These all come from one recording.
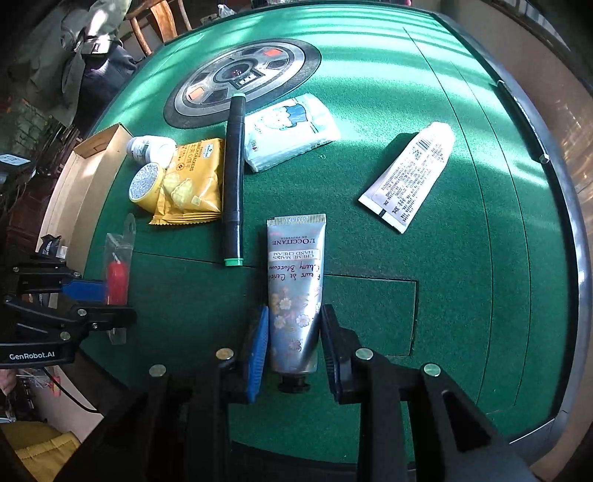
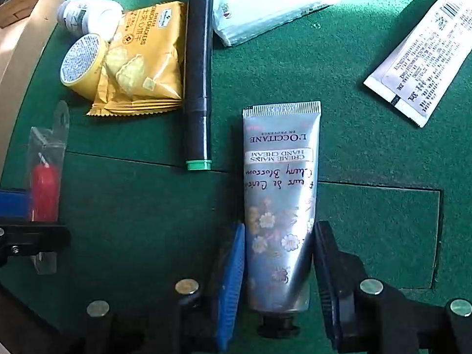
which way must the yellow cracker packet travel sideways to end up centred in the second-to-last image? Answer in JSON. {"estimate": "right"}
